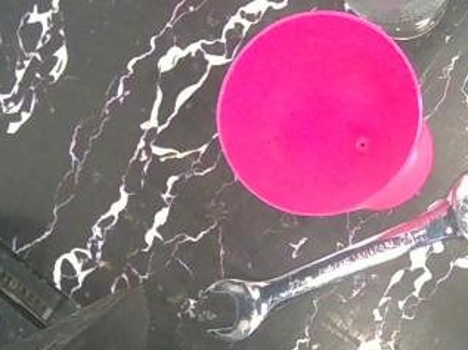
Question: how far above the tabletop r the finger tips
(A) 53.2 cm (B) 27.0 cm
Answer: (B) 27.0 cm

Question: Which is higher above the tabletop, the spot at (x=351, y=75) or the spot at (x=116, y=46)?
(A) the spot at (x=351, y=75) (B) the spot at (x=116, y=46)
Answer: (A) the spot at (x=351, y=75)

